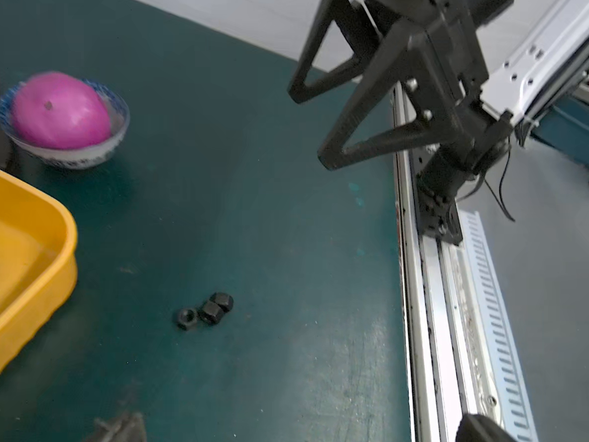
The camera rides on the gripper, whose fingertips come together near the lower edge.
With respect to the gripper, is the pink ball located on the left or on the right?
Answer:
I'm going with left.
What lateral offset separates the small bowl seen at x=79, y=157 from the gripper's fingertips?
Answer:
22.1 cm left or so.
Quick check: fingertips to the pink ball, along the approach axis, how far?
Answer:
That'd be 26.6 cm.
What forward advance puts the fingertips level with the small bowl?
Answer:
About 27.2 cm along the axis.
